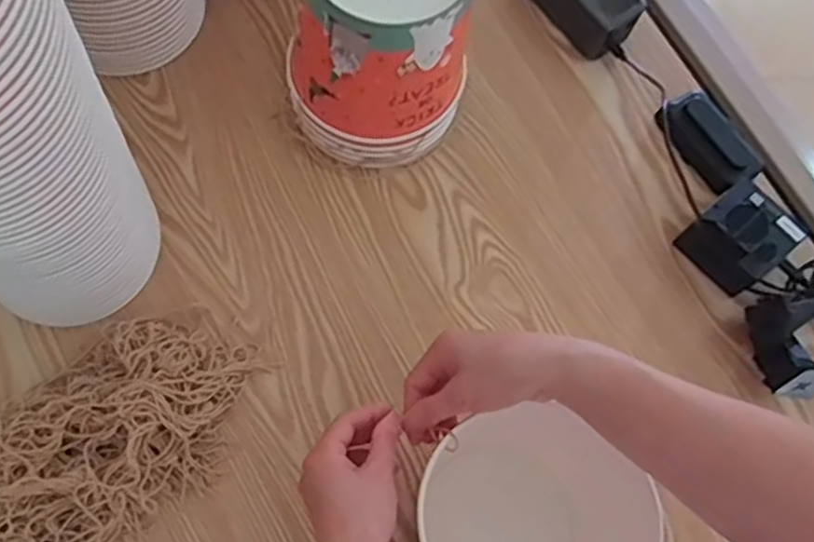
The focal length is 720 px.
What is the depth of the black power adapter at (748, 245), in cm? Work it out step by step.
Edges: (776, 202), (704, 275)
Actual size ≈ 9.3 cm
Size in the image = √((776 - 704)² + (275 - 202)²) = 103 px
Distance from the camera = focal length · actual size / size in the image = 720 · 9.3 / 103 = 65.0 cm
